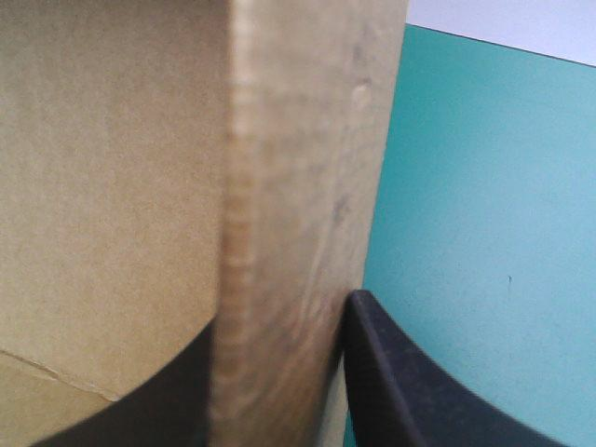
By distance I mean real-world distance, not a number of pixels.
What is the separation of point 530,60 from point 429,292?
24.1 centimetres

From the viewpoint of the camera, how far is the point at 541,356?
0.32 metres

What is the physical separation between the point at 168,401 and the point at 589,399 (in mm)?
332

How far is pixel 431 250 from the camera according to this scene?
38.1 centimetres

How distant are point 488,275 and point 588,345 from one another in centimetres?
7.7

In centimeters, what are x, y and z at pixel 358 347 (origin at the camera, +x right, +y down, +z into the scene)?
(1.3, 3.2, 10.1)

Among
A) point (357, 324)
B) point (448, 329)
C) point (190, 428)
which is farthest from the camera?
point (448, 329)

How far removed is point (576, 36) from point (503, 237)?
0.21m

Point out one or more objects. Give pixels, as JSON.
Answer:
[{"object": "box", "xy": [112, 185]}, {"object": "cover", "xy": [303, 158]}]

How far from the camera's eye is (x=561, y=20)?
0.44m

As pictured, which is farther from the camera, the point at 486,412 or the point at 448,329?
the point at 448,329

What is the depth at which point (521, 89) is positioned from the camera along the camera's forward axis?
1.379 ft

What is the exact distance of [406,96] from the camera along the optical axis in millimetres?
456

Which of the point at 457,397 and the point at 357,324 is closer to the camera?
the point at 457,397

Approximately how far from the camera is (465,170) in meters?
0.40

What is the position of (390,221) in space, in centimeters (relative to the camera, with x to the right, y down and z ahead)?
(8.2, 1.7, 40.3)

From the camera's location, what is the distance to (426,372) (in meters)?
0.08

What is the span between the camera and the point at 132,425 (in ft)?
0.21
